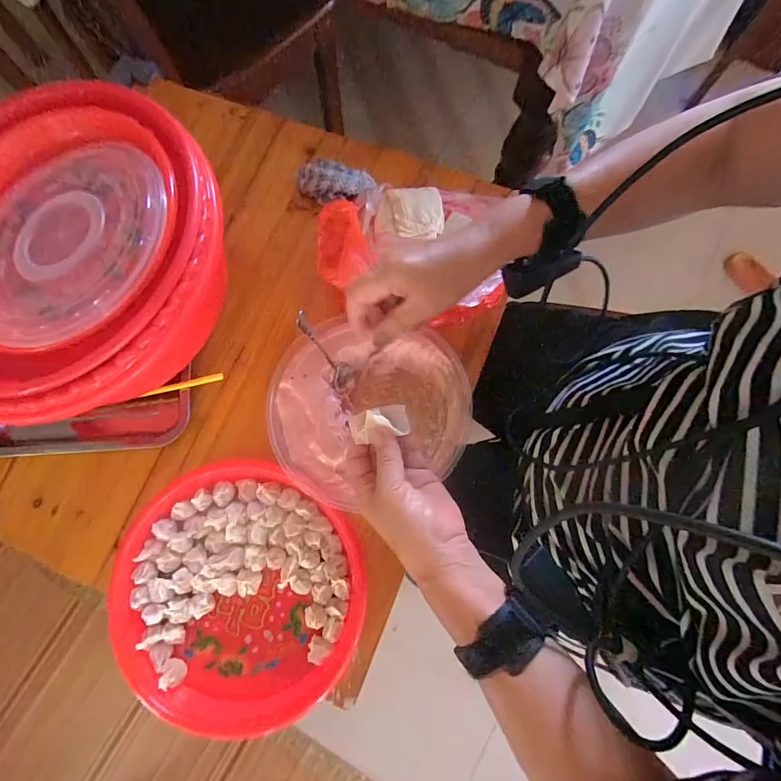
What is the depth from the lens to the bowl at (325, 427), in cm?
49.0
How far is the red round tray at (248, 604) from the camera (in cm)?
47.2
